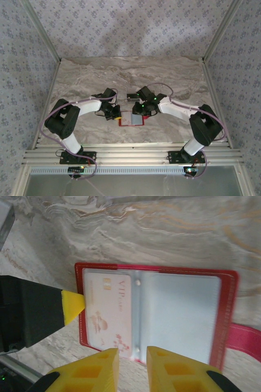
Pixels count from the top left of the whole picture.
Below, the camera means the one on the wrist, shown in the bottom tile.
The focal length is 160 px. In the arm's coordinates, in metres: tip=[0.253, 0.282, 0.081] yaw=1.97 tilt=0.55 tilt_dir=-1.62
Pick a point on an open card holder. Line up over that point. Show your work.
Open card holder: pixel (183, 314)
Spot straight below the gripper: (163, 321)
Offset right in the image ≈ 0.018 m
Offset up in the image ≈ 0.009 m
Image right, in the arm's axes = (cos(yaw), sin(yaw)) = (cos(1.97), sin(1.97)) = (-0.389, 0.921)
Image up, in the arm's axes = (-sin(yaw), cos(yaw)) = (-0.921, -0.389)
Move = offset right * image right + offset up * image up = 0.018 * (-0.389, 0.921) + 0.009 * (-0.921, -0.389) = (-0.015, 0.013) m
New position = tip + move = (0.253, 0.282) + (-0.015, 0.013) = (0.238, 0.295) m
Length of the move = sqrt((-0.015)^2 + 0.013^2) = 0.01985 m
Lined up already (within 0.02 m)? 0.01985 < 0.02, so yes
